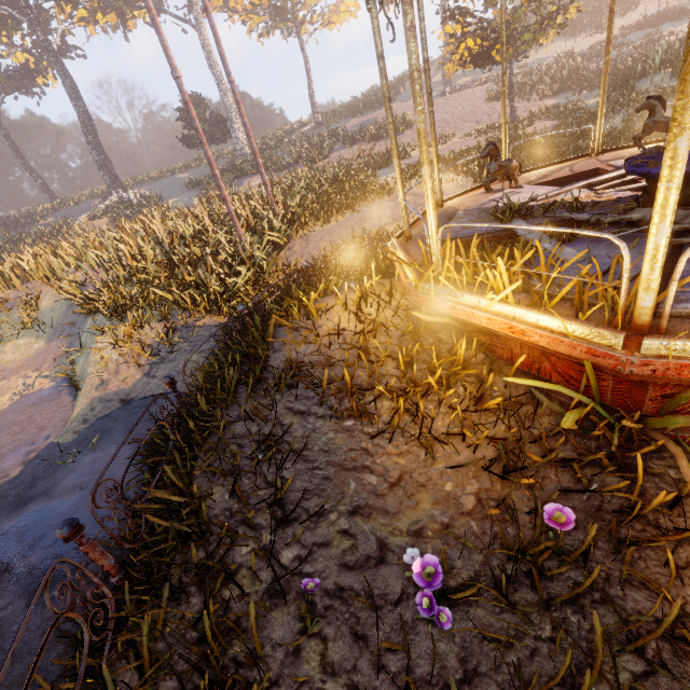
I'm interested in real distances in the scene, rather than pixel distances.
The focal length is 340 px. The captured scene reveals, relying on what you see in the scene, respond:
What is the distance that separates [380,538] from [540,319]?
6.90 ft

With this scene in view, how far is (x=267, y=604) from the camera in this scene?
2.42 m

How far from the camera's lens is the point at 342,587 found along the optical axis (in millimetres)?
2420

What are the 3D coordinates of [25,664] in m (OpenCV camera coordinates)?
(-3.02, 3.02, 3.26)

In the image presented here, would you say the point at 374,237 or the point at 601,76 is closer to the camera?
the point at 374,237

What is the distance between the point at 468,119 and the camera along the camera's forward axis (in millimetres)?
21359

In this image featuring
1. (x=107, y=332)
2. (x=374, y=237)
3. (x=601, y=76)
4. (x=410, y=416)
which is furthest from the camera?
(x=601, y=76)

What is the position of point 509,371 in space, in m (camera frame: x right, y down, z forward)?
(1.76, 0.28, 3.70)

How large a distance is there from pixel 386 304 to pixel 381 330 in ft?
1.17

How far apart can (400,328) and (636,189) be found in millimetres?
6644

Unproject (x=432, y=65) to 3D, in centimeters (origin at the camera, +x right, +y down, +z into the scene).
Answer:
(1029, -3277, 4041)

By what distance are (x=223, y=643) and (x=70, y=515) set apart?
3990mm

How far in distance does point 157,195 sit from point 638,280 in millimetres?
36876

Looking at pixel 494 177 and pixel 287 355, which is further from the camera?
pixel 494 177

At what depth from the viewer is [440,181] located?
6633 mm

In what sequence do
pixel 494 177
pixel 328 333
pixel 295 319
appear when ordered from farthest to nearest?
pixel 494 177 → pixel 295 319 → pixel 328 333

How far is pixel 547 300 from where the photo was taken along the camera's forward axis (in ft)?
9.25

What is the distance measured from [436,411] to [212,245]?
8.78 metres

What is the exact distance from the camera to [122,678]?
2494 millimetres

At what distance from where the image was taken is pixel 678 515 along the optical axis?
2342mm

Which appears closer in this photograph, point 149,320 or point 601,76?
point 149,320

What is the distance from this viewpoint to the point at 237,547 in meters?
2.80

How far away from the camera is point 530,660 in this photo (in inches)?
73.4
